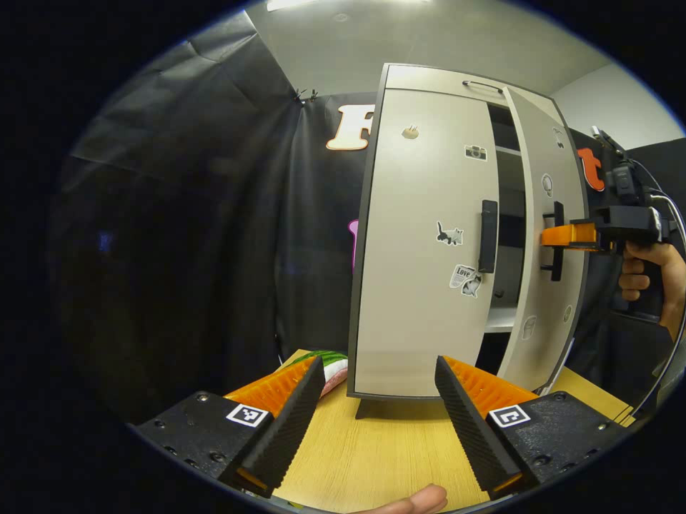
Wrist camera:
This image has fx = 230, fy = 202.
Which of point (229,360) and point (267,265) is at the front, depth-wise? point (229,360)
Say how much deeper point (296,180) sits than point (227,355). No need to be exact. 248 mm
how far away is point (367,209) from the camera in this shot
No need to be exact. 388 mm
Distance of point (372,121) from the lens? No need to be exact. 388 mm
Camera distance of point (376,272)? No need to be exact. 382 mm
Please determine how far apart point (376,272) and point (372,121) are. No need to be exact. 346 mm
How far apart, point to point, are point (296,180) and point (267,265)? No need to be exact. 377 mm
